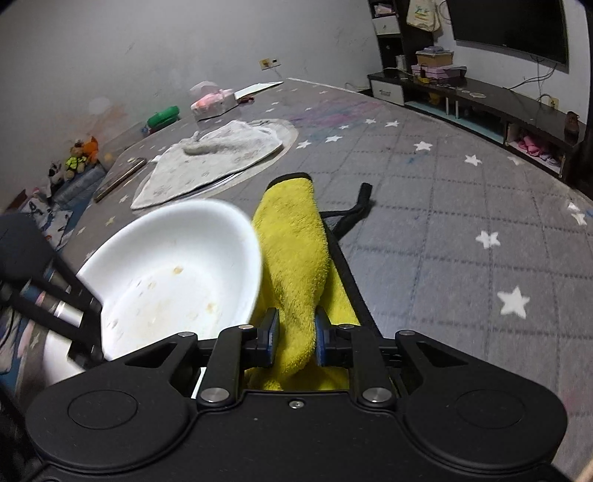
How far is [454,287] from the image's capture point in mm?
161

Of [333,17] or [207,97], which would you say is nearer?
[207,97]

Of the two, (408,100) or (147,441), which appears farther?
(408,100)

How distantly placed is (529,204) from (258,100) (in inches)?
28.79

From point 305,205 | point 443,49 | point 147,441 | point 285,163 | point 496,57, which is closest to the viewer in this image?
point 147,441

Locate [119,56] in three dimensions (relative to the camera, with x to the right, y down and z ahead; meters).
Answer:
(-1.365, -1.453, 1.427)

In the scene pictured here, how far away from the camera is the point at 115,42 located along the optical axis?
1333 millimetres

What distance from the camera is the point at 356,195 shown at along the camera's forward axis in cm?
26.1

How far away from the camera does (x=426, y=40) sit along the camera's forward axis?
176.8 centimetres

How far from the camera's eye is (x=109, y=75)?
147.8 cm

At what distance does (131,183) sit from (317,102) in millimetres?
440

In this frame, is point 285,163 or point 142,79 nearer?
point 285,163

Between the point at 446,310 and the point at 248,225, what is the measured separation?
0.478 feet

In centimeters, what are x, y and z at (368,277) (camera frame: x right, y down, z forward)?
(5.0, 2.3, 18.8)

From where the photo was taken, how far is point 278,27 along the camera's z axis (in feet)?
5.783

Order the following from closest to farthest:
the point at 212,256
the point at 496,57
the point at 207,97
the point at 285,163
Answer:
the point at 212,256, the point at 285,163, the point at 207,97, the point at 496,57

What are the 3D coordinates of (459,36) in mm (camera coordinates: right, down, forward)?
(1331, -1710, 1470)

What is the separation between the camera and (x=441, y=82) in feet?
5.494

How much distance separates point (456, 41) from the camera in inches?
61.28

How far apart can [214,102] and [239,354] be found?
773 millimetres

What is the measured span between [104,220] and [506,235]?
57.6 cm

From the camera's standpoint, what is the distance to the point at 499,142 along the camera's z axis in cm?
127.9

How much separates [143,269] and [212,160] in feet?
0.831
